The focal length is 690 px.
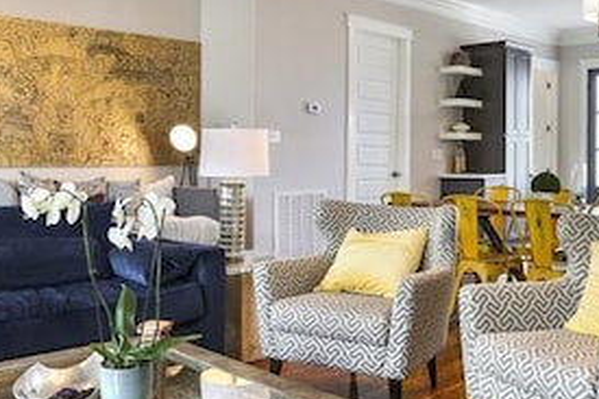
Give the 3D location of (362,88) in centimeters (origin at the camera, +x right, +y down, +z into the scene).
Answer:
(61, -105, 638)

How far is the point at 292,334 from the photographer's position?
299cm

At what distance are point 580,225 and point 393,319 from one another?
84 centimetres

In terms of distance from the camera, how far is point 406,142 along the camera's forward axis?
22.3 feet

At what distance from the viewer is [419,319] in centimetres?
276

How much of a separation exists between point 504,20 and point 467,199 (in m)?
4.28

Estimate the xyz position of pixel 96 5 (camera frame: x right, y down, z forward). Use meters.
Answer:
(-1.57, -1.53, 5.51)

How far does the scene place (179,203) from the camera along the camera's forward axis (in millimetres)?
5444

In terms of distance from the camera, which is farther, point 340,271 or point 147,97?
point 147,97

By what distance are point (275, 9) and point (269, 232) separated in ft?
5.99

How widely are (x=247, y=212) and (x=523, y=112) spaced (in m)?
3.75

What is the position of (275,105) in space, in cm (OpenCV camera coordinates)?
(-18, -78, 565)

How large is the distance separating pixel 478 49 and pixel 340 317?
17.1ft

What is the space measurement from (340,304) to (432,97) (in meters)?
4.59

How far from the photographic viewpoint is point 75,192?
1.87 meters

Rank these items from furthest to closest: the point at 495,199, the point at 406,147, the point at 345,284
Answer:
the point at 406,147 → the point at 495,199 → the point at 345,284

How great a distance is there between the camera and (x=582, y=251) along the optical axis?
2639 millimetres

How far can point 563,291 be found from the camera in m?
2.59

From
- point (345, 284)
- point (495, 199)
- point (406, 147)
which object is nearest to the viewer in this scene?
point (345, 284)

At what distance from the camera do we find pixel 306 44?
584cm

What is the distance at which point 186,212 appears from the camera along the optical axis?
17.9 ft

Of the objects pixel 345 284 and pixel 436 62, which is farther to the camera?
pixel 436 62
